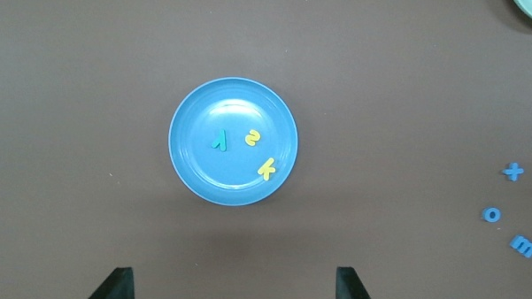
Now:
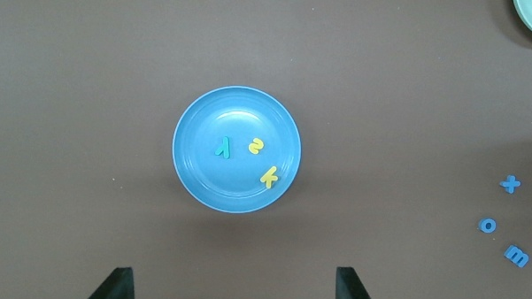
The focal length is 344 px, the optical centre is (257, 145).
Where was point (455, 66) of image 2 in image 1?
[451, 53]
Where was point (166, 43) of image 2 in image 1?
[161, 37]
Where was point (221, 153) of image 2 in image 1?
[218, 146]
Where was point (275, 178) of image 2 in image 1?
[273, 170]
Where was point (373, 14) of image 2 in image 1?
[367, 3]
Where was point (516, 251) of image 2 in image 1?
[522, 241]
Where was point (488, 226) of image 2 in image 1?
[492, 215]
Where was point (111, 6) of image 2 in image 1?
[107, 2]
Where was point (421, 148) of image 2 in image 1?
[420, 136]
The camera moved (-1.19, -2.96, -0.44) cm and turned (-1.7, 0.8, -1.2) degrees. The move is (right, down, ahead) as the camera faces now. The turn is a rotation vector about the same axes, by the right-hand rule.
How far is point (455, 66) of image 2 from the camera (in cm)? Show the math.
Same point in image 1: (451, 53)
Lens distortion: small
Without the rotation = (451, 53) rotated by (1.7, -0.8, 1.2) degrees = (448, 47)
Parallax in y = 47 - 66 = -19 px
Pixels from centre = 47 - 145 = -98 px
Depth = (focal length · move down - pixels from centre · move ahead) / parallax = (344 · (-2.96) - (-98) · (-0.44)) / (-19) = (-1018.24 - 43.12) / (-19) = -1061.36 / (-19) = 55.9 cm
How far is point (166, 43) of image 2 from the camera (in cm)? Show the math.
Same point in image 1: (161, 37)
Lens distortion: small
Without the rotation = (161, 37) rotated by (1.7, -0.8, 1.2) degrees = (157, 23)
Parallax in y = 23 - 43 = -20 px
Pixels from centre = 23 - 145 = -122 px
Depth = (focal length · move down - pixels from centre · move ahead) / parallax = (344 · (-2.96) - (-122) · (-0.44)) / (-20) = (-1018.24 - 53.68) / (-20) = -1071.92 / (-20) = 53.6 cm
